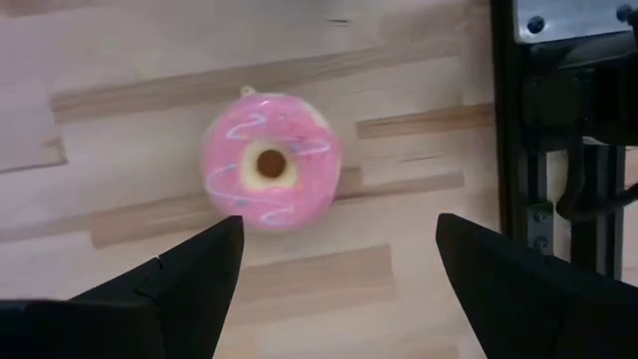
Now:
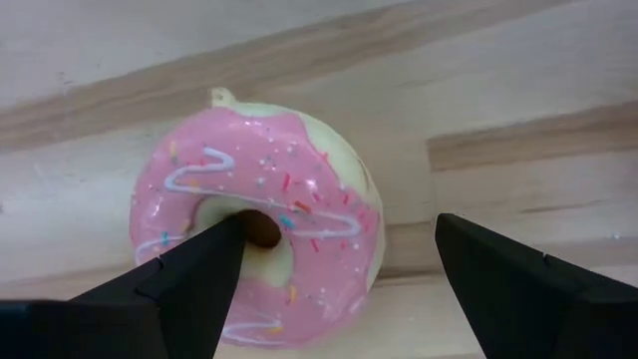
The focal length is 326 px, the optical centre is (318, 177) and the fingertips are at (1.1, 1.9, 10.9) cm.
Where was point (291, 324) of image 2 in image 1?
[299, 207]
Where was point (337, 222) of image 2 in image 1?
[318, 144]
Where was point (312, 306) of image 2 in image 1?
[309, 193]
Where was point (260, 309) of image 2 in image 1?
[281, 201]
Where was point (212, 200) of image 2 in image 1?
[252, 143]
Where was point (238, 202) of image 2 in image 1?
[266, 143]
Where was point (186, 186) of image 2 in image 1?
[239, 136]
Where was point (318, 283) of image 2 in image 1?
[311, 179]
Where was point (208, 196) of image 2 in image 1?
[251, 141]
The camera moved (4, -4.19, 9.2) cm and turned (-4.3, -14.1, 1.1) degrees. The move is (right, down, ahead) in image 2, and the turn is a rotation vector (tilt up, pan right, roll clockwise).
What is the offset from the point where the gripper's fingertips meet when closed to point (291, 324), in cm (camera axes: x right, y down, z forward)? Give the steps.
Same point in image 1: (299, 207)
Lens distortion: small
Without the rotation = (299, 207) rotated by (4.3, 14.1, -1.1) degrees = (380, 182)
Parallax in y = 182 - 324 = -142 px
Pixels from centre = 182 - 177 = 5 px
Depth = (focal length × move down - pixels from centre × move ahead) / parallax = (326 × (-4.19) - 5 × 9.2) / (-142) = (-1365.94 - 46) / (-142) = -1411.94 / (-142) = 9.9 cm
Right of the camera = (x - centre x) × depth / focal length = (291 - 318) × 9.9 / 326 = -0.8 cm
Down from the camera = (y - centre y) × depth / focal length = (324 - 177) × 9.9 / 326 = 4.5 cm
From the fingertips = (right, down, depth) - fingertips = (-0.8, 4.5, 9.9) - (1.1, 1.9, 10.9) = (-1.9, 2.6, -1.0) cm
Would the fingertips close on that exact spot? no
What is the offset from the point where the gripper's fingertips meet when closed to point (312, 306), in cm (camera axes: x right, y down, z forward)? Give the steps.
Same point in image 1: (309, 193)
Lens distortion: small
Without the rotation = (309, 193) rotated by (4.3, 14.1, -1.1) degrees = (390, 168)
Parallax in y = 168 - 306 = -138 px
Pixels from centre = 168 - 177 = -9 px
Depth = (focal length × move down - pixels from centre × move ahead) / parallax = (326 × (-4.19) - (-9) × 9.2) / (-138) = (-1365.94 - (-82.8)) / (-138) = -1283.14 / (-138) = 9.3 cm
Right of the camera = (x - centre x) × depth / focal length = (312 - 318) × 9.3 / 326 = -0.2 cm
Down from the camera = (y - centre y) × depth / focal length = (306 - 177) × 9.3 / 326 = 3.7 cm
From the fingertips = (right, down, depth) - fingertips = (-0.2, 3.7, 9.3) - (1.1, 1.9, 10.9) = (-1.3, 1.8, -1.6) cm
Would the fingertips close on that exact spot? maybe
